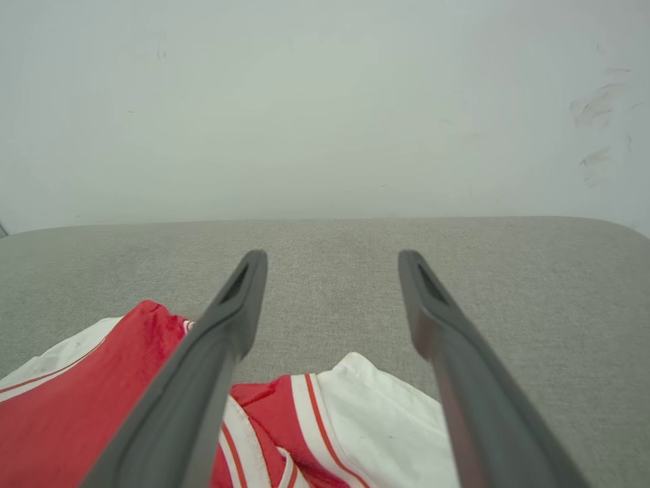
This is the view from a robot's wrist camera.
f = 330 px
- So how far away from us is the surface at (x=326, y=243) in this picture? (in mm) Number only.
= 440
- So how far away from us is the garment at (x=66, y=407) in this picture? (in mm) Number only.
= 219
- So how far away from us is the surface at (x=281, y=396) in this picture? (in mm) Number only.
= 234
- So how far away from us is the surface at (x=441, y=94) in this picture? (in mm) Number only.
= 550
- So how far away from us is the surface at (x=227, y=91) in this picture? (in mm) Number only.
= 599
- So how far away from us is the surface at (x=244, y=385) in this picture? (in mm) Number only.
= 269
